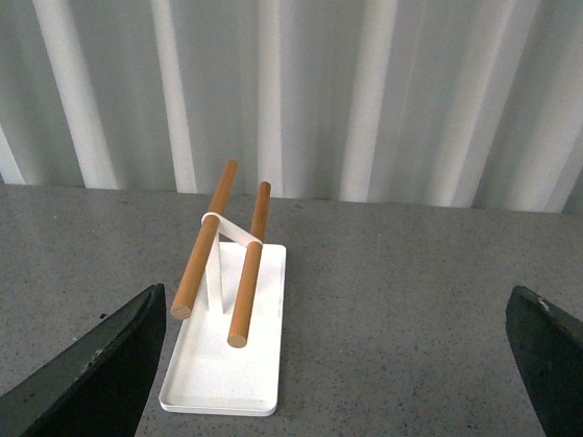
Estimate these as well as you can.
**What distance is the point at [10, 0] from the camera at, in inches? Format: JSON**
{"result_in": 22.5}

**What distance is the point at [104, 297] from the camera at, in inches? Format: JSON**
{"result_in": 19.2}

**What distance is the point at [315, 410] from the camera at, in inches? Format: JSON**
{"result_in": 14.9}

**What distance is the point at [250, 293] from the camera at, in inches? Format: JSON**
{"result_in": 13.4}

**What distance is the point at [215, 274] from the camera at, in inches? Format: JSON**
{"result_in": 16.9}

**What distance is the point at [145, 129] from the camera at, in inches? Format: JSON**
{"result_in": 26.4}

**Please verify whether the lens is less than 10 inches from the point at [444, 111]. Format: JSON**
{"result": false}

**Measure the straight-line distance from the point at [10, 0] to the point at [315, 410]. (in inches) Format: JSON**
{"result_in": 25.8}

